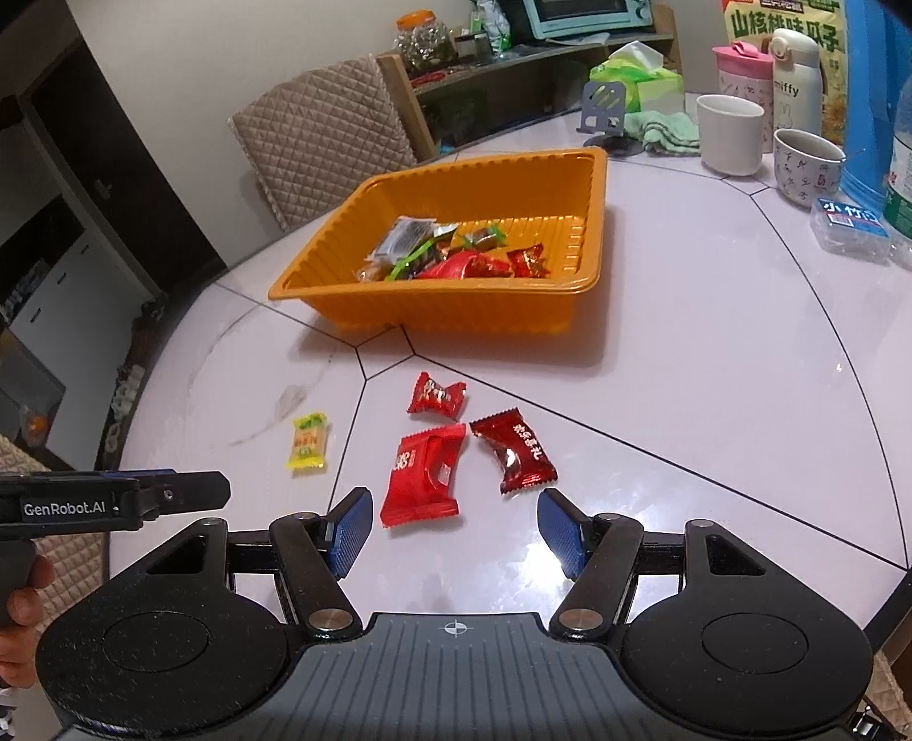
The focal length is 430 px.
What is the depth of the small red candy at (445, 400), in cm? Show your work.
True size: about 3.8 cm
Edge pixels: (412, 391), (465, 406)
Size in the image = sqrt((465 - 412)^2 + (406 - 391)^2) = 55 px
Distance = focal length * true size / size in the image = 430 * 3.8 / 55 = 29.7 cm
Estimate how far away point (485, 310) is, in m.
0.301
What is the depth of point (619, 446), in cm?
24.1
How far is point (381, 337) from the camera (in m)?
0.365
